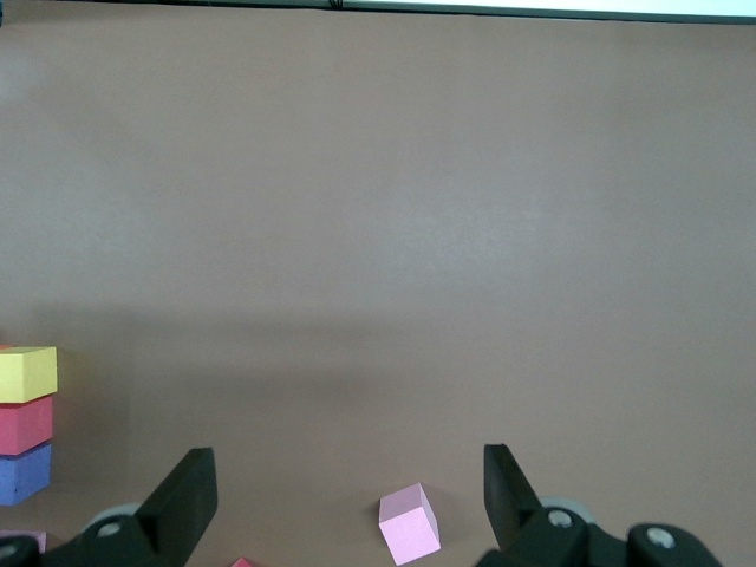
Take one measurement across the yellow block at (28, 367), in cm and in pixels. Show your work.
Physical size ≈ 6.9 cm
Endpoints: (28, 347), (28, 401)
Size in the image = 401 - 347 = 54 px
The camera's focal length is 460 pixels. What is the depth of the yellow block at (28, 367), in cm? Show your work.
Distance = focal length × physical size / size in the image = 460 × 6.9 / 54 = 58.8 cm
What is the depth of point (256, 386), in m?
0.631
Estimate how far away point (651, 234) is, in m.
0.608
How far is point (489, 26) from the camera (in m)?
0.604
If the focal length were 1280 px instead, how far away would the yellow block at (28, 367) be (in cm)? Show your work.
Distance = focal length × physical size / size in the image = 1280 × 6.9 / 54 = 163.6 cm
